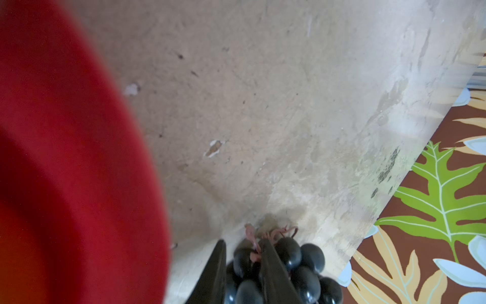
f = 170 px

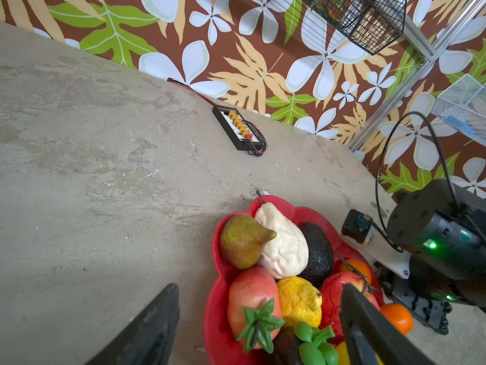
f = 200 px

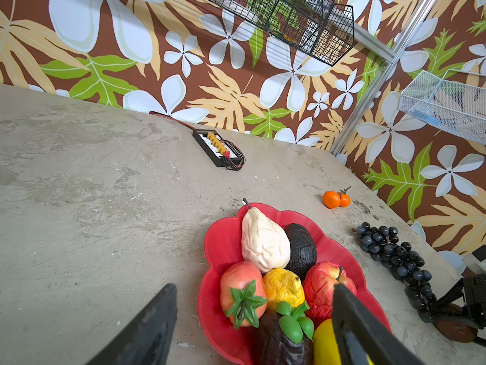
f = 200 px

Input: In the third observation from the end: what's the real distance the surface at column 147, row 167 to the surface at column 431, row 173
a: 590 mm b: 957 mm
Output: a
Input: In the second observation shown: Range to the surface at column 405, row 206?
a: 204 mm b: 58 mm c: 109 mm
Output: a
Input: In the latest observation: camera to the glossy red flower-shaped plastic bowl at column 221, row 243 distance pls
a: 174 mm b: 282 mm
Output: b
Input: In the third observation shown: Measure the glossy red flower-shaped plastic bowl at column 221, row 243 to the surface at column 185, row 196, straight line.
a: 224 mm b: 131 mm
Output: b
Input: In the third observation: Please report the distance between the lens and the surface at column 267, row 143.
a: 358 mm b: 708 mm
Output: b
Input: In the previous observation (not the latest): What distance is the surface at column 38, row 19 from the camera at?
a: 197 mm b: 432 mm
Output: b
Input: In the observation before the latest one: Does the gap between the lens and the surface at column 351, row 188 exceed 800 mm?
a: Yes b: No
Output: b
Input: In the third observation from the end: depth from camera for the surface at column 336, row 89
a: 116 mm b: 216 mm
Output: a
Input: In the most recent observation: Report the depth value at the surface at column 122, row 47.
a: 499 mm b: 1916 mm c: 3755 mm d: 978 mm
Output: a
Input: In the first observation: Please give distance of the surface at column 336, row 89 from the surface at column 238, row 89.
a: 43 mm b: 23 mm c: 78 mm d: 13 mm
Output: c
